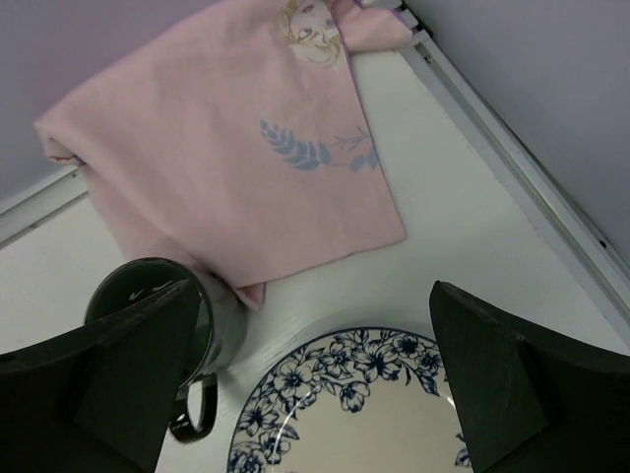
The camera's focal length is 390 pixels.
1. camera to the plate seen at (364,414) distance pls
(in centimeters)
29.8 cm
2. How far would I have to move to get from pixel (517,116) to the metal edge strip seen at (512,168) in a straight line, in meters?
0.054 m
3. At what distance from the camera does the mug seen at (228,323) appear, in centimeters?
27.2 cm
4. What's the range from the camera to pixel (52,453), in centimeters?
7.0 cm
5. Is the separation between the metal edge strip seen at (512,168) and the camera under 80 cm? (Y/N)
Y
